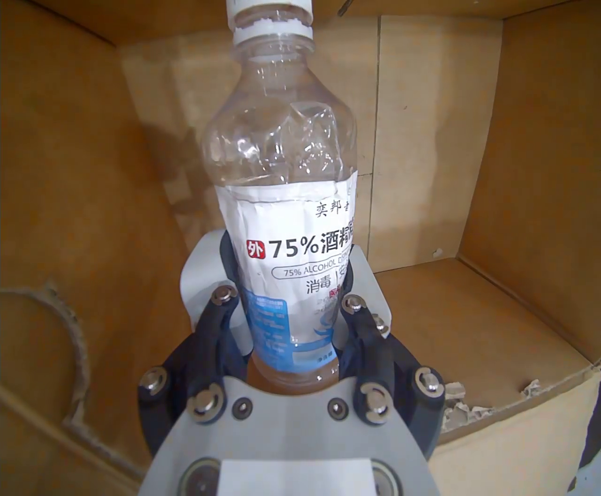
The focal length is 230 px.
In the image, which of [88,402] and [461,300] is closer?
[88,402]

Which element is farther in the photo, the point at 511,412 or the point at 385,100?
the point at 385,100

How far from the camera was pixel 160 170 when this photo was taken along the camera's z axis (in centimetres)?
17.3

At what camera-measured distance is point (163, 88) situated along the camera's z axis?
149 mm

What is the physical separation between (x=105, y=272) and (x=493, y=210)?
303mm

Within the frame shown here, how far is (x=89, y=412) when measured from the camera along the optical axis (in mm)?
77

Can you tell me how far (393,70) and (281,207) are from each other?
0.557 ft

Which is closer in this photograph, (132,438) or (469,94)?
(132,438)

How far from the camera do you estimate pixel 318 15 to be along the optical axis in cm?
13.1

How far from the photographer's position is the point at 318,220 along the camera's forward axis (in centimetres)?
8.3

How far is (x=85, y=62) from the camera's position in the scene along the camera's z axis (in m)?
0.100

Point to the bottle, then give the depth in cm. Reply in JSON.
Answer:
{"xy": [282, 187], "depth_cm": 7.6}

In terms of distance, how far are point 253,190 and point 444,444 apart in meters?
0.177

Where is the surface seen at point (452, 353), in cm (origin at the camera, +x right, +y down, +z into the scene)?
(12.1, 7.8, 16.3)

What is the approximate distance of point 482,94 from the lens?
17.9cm

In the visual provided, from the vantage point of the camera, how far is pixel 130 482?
0.084 m

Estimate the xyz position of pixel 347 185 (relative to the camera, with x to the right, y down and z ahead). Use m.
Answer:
(0.021, -0.024, 0.084)

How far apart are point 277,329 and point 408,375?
0.186 ft
